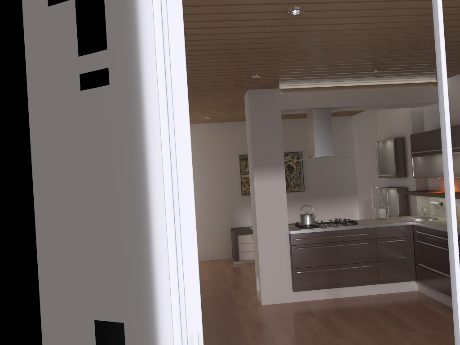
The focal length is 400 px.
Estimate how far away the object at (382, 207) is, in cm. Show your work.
Edges: (381, 196), (382, 219)
Real size ≈ 31.4 cm
Apparent size = √((382 − 381)² + (219 − 196)²) = 23 px
Depth = focal length × real size ÷ apparent size = 400 × 31.4 ÷ 23 = 546.1 cm
